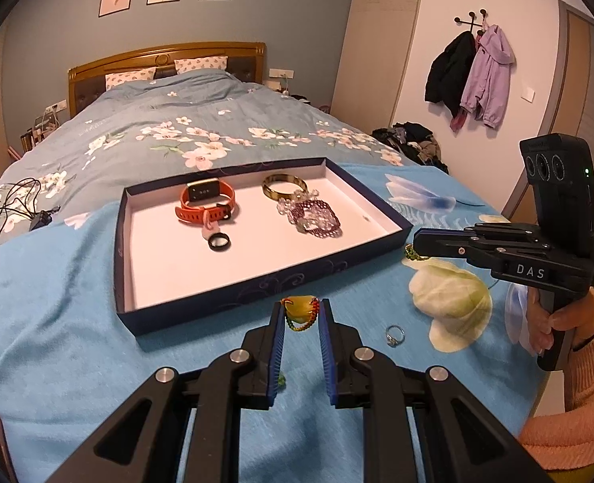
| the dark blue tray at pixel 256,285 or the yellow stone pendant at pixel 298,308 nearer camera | the yellow stone pendant |
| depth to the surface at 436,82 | 121cm |
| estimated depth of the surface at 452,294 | 23cm |
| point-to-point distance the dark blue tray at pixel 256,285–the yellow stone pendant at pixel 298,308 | 7cm |
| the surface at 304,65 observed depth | 203cm |
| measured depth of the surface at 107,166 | 42cm |
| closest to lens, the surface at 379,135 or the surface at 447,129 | the surface at 447,129 |
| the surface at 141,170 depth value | 42cm |
